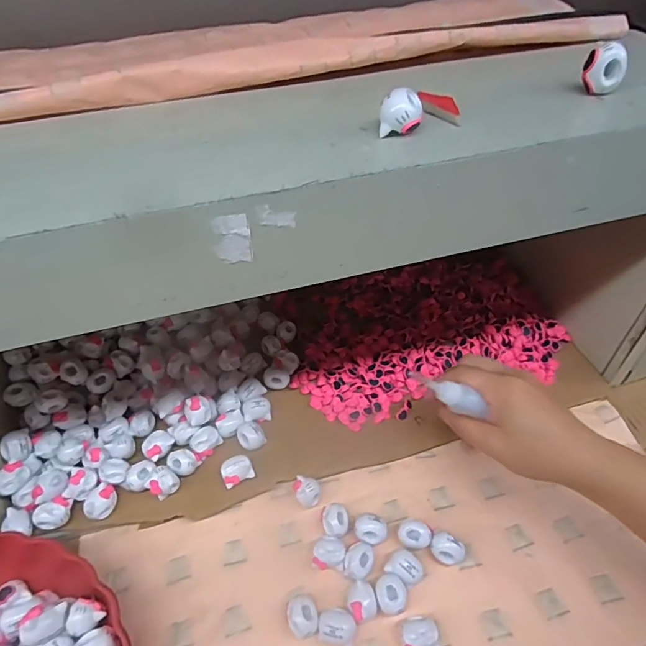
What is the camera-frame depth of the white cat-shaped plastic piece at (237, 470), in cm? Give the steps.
Opposite edges: (222, 477), (252, 463)
Actual size across the view ≈ 2.8 cm
Size in the image = sqrt((252 - 222)^2 + (477 - 463)^2) = 33 px
Focal length ≈ 450 px
Distance = focal length * actual size / size in the image = 450 * 2.8 / 33 = 38.2 cm
